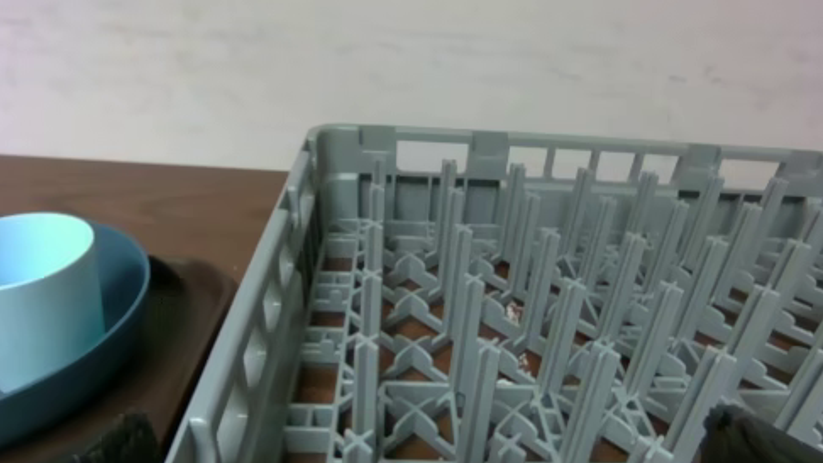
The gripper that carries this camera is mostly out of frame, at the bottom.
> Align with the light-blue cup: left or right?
The answer is left.
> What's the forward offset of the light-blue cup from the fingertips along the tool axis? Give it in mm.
162 mm from the fingertips.
